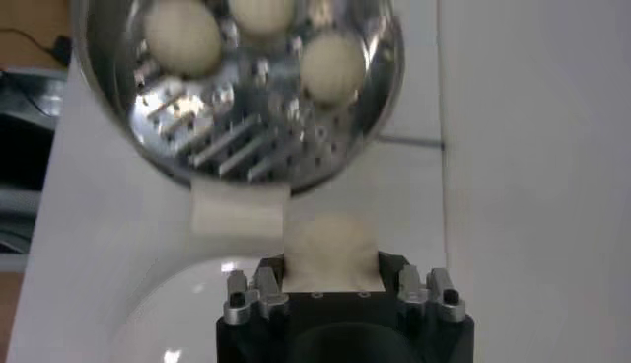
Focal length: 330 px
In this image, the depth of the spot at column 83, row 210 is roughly 43.6cm.
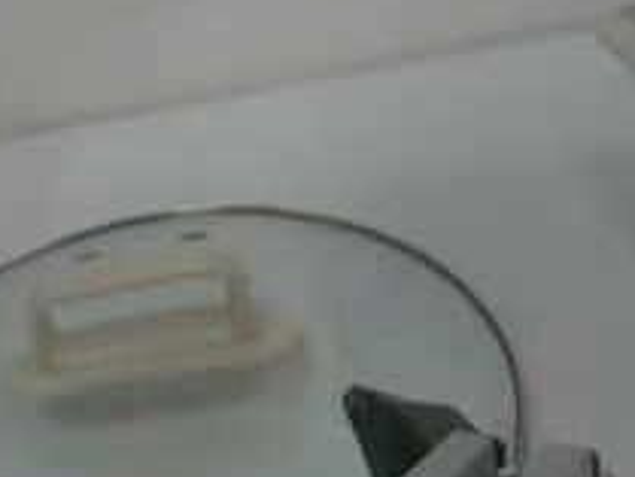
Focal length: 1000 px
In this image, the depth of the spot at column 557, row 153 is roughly 54.3cm.
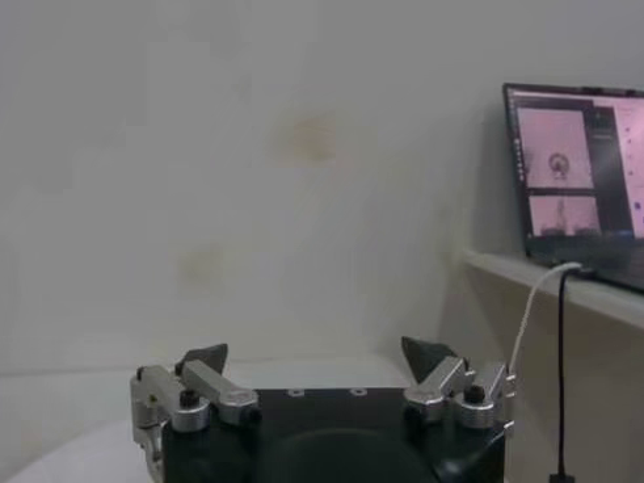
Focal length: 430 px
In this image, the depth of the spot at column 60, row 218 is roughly 53.3cm.
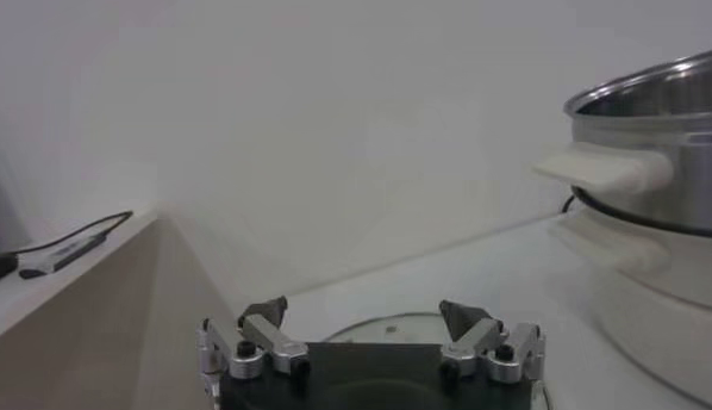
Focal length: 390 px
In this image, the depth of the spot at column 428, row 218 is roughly 61.7cm.
